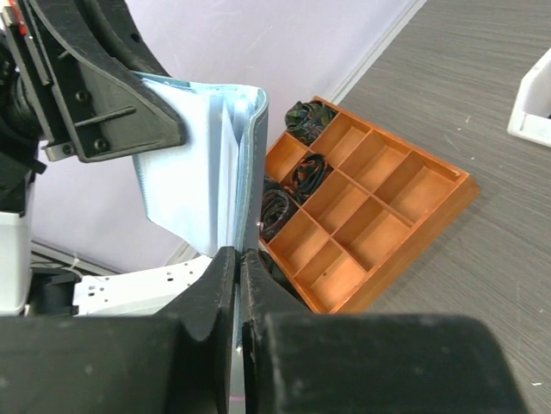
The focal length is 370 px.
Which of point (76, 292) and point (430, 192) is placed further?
point (430, 192)

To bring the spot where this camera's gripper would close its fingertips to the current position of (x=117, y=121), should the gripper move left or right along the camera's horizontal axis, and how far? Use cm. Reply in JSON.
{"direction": "left", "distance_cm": 7.5}

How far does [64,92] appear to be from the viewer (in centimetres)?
20.2

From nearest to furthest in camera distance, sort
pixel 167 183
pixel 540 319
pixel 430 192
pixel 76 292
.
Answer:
1. pixel 167 183
2. pixel 540 319
3. pixel 76 292
4. pixel 430 192

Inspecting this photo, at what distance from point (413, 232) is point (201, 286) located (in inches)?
16.55

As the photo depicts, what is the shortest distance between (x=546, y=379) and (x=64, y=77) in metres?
0.482

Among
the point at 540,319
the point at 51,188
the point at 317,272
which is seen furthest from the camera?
the point at 51,188

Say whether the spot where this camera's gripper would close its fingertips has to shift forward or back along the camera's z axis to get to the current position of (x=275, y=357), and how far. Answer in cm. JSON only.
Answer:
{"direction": "back", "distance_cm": 11.3}

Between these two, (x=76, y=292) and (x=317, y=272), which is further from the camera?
(x=317, y=272)

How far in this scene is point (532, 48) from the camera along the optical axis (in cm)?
53.8

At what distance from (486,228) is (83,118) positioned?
17.98 inches

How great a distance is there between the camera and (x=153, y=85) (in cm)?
18.9

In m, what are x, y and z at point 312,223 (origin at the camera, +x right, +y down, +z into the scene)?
(0.059, 0.028, 0.619)

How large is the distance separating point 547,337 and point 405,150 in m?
0.284

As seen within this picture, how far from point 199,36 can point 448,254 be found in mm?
521

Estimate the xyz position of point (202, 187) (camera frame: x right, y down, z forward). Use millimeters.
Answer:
(-39, -10, 195)

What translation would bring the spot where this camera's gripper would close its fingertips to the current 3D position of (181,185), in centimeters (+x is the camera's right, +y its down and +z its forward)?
(-3.7, -3.2, 5.8)

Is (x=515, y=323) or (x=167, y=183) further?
(x=515, y=323)

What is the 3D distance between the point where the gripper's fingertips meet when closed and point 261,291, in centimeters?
5.4

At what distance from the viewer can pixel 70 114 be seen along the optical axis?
0.674ft

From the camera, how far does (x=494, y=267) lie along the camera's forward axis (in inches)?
17.56

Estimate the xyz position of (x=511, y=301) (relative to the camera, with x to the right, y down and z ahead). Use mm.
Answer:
(254, 102, 421)

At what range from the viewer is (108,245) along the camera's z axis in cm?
75.7

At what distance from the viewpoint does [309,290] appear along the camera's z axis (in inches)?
22.59

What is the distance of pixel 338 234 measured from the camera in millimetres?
548

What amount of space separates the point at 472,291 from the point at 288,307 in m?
0.432

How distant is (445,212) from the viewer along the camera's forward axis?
48.2 cm
